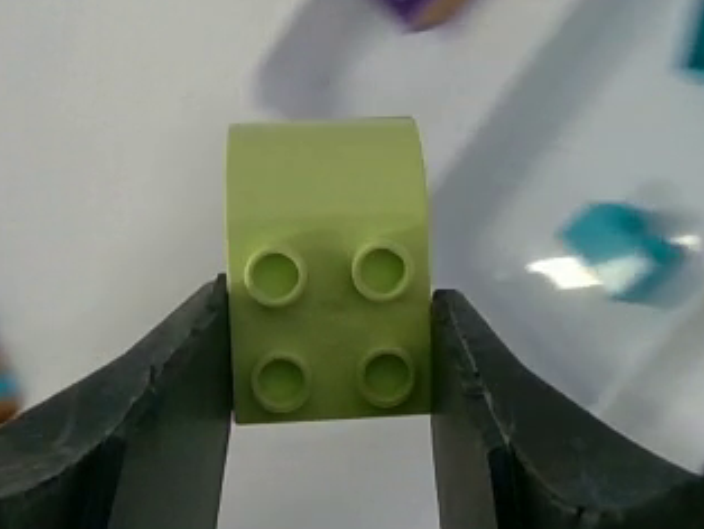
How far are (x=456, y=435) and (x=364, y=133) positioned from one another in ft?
0.188

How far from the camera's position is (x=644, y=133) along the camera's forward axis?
324mm

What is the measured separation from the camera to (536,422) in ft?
0.293

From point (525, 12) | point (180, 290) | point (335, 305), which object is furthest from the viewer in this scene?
point (180, 290)

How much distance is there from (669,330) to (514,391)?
0.235 metres

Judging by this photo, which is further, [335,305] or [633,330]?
[633,330]

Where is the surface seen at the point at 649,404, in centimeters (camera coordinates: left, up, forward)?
(-10.5, -4.9, 31.4)

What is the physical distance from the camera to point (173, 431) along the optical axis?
0.100m

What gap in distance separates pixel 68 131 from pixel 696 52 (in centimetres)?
37.3

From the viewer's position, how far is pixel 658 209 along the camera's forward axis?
319mm

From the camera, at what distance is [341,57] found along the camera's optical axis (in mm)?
410

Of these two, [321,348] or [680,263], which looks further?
[680,263]

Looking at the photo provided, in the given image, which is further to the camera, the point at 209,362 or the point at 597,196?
the point at 597,196

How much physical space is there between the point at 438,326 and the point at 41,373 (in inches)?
17.66

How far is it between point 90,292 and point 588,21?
31.4 centimetres

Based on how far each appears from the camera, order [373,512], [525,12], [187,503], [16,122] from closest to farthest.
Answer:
[187,503] < [525,12] < [373,512] < [16,122]

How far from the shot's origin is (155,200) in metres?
0.479

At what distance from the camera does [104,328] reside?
497 millimetres

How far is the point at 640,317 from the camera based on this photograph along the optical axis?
32.1cm

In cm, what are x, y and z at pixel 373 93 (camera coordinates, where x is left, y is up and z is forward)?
(-1.0, 7.9, 39.9)

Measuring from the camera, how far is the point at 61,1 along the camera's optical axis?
544mm

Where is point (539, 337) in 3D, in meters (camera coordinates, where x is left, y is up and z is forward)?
(-0.073, -0.028, 0.344)

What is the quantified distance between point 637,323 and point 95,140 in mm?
332
